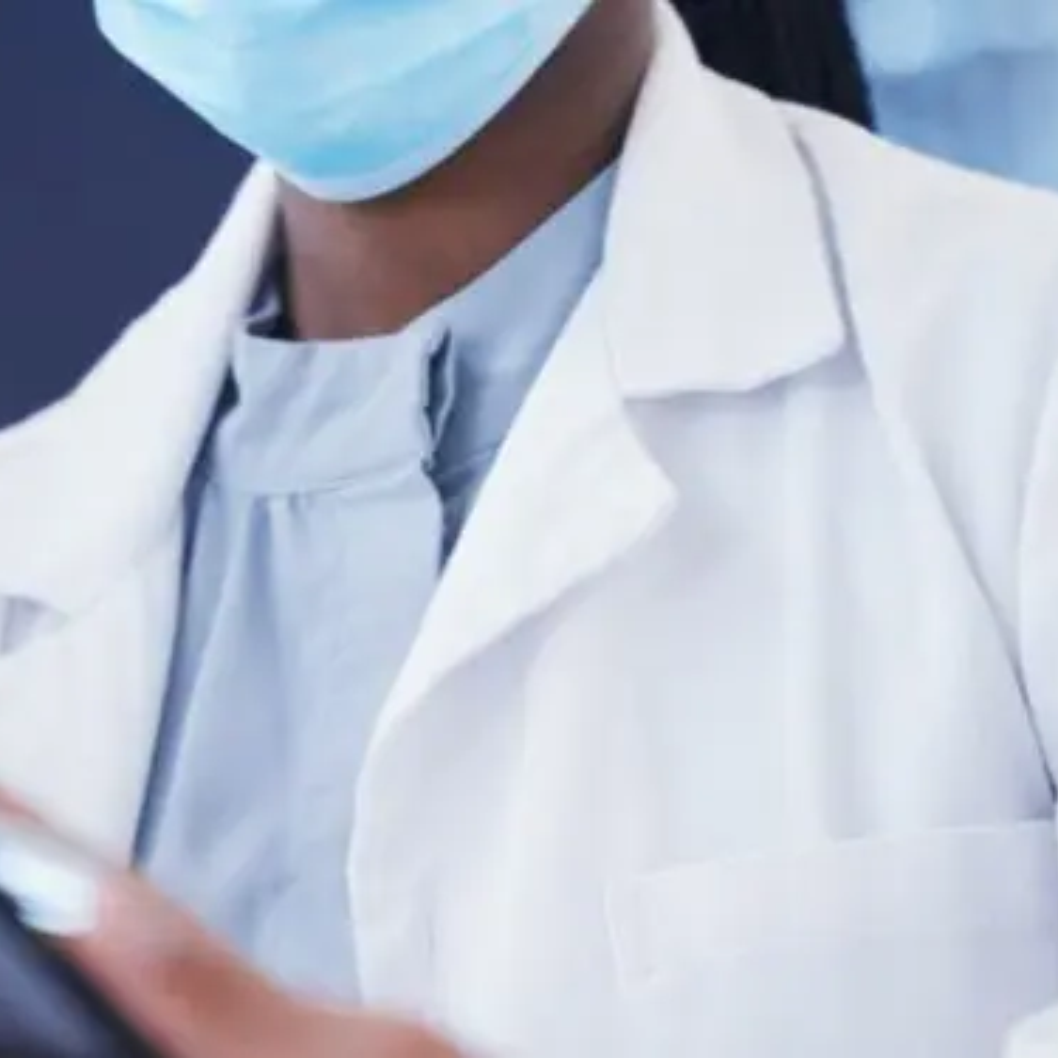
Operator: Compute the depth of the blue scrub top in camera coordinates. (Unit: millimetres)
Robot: about 1137 millimetres
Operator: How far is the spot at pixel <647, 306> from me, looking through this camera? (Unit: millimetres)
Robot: about 1132 millimetres
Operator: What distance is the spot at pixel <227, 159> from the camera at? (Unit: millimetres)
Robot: about 1159 millimetres
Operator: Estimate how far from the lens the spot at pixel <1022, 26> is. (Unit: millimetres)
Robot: about 1068 millimetres
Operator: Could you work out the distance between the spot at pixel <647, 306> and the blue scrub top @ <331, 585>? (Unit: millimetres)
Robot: about 115 millimetres
